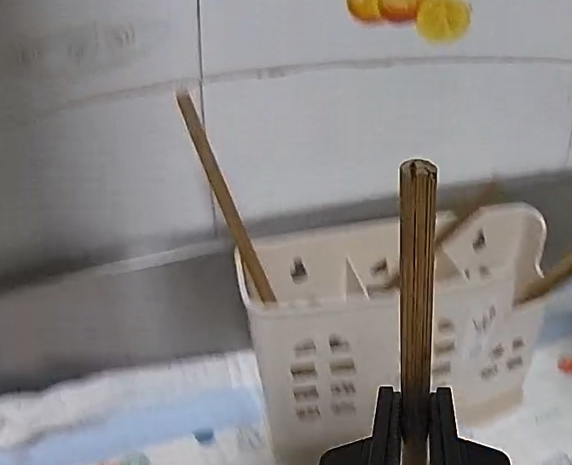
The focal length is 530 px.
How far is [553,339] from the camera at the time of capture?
41.2 cm

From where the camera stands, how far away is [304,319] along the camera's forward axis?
26.5cm

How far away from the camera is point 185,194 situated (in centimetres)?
37.4

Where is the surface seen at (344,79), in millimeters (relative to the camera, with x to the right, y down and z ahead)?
(39, -109, 363)

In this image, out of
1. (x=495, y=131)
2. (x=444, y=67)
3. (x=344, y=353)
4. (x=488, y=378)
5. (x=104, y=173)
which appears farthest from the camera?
(x=495, y=131)

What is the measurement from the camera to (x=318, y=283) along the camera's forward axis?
32.6cm

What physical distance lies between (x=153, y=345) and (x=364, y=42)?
0.883 ft

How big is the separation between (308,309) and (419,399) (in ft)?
0.48

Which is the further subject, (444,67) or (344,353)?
(444,67)

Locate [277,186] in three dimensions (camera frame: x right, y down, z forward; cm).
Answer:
(-0.7, -3.4, 39.0)

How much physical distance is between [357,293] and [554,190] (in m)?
0.24

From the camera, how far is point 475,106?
0.40 metres

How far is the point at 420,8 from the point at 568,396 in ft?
1.05

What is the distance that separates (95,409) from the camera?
1.198ft

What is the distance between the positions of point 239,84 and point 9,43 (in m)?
0.16

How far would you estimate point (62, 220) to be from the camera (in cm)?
35.5

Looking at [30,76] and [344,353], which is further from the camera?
[30,76]

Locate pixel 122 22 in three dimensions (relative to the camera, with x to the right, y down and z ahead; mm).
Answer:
(-109, -130, 304)

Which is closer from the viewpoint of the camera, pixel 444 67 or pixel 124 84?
pixel 124 84

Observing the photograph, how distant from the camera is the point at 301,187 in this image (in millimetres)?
397

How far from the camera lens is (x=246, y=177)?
38.0 cm

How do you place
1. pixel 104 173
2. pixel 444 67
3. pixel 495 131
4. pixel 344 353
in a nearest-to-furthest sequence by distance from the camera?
pixel 344 353
pixel 104 173
pixel 444 67
pixel 495 131

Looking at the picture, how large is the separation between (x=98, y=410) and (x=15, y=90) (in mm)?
232
